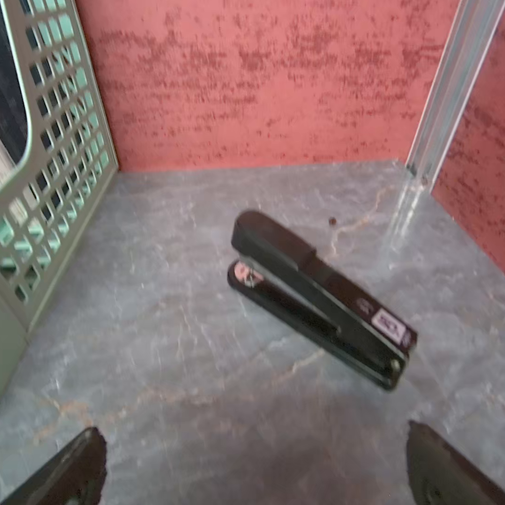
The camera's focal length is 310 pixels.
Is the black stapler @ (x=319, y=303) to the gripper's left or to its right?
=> right
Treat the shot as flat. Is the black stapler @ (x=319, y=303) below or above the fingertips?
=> above
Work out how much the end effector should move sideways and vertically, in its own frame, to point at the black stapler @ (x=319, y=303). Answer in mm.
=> right 46 millimeters / down 29 millimeters
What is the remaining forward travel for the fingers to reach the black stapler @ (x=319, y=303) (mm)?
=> 118 millimeters
